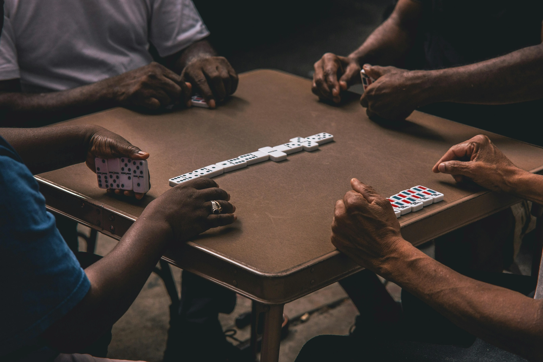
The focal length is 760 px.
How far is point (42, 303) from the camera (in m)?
0.97
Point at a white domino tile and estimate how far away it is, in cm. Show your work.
Pixel: (140, 176)
Opposite edges: (139, 159), (140, 192)
Apparent size = √((140 − 139)² + (192 − 159)²) = 33 px
Real size ≈ 5.3 cm
Depth = focal length × real size ÷ apparent size = 760 × 5.3 ÷ 33 = 122.1 cm
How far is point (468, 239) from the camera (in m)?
1.72
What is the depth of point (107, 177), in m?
1.26
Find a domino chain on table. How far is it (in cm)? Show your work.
Pixel: (257, 158)
Opposite edges: (169, 181), (333, 136)
Apparent size = √((333 − 169)² + (181 − 136)²) = 170 px
Real size ≈ 31.8 cm
Depth = focal length × real size ÷ apparent size = 760 × 31.8 ÷ 170 = 142.2 cm
